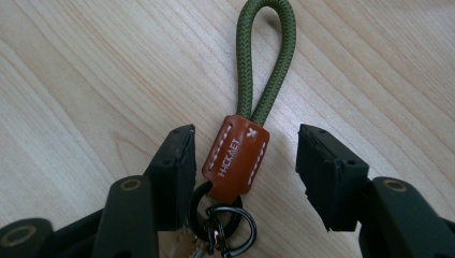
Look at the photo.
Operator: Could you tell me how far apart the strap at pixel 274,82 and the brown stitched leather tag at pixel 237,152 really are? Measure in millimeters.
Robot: approximately 40 millimeters
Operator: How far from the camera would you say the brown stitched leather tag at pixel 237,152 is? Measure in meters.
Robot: approximately 0.107 meters
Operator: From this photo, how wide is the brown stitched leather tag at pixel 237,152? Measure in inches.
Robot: approximately 1.0 inches
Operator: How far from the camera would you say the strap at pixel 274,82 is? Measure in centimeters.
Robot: approximately 11.6 centimeters
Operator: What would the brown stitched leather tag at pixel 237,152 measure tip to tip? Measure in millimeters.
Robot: approximately 39 millimeters
